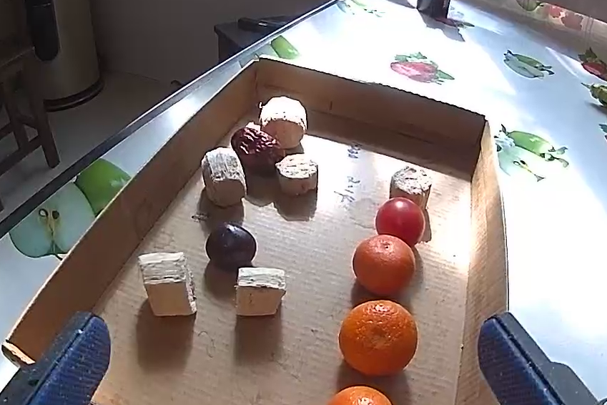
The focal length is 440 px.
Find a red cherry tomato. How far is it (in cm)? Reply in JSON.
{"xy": [402, 219], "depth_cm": 24.6}
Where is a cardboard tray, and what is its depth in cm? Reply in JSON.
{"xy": [231, 393], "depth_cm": 18.5}
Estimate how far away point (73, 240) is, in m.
0.238
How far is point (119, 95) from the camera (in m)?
1.874
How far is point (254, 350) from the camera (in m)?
0.203
